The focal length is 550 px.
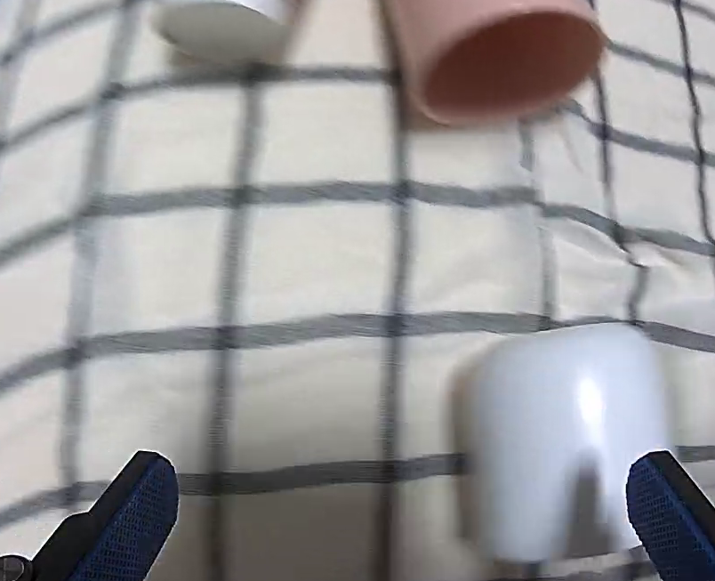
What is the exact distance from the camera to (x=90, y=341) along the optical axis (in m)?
0.18

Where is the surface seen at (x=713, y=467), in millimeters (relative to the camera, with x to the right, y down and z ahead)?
(158, 79, 197)

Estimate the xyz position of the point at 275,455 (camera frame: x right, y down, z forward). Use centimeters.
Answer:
(-2.9, 5.7, 18.1)

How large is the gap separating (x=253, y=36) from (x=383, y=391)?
0.14 m

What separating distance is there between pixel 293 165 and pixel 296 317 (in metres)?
0.06

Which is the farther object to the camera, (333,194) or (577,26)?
(333,194)

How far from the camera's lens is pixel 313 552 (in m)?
0.17

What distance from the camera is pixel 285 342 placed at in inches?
7.43

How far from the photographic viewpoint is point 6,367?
6.88 inches

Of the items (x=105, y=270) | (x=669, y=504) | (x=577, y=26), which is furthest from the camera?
(x=105, y=270)

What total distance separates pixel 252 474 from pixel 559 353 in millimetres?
109

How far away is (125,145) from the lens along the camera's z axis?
195 mm

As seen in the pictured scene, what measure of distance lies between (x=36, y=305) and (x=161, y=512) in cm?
12.1

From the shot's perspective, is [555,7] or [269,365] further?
[269,365]

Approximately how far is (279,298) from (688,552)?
151 mm

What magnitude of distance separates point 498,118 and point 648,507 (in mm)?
164

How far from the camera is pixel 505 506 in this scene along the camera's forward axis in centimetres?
14.6

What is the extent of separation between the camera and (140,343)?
0.18 m

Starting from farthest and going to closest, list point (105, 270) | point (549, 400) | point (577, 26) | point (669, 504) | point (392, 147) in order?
point (392, 147) > point (105, 270) > point (577, 26) > point (549, 400) > point (669, 504)

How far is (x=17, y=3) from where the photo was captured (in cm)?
20.1

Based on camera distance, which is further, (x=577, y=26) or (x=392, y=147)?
(x=392, y=147)

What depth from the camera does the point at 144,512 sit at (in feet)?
0.30

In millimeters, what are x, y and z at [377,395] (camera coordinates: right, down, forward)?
(7, 37, 189)
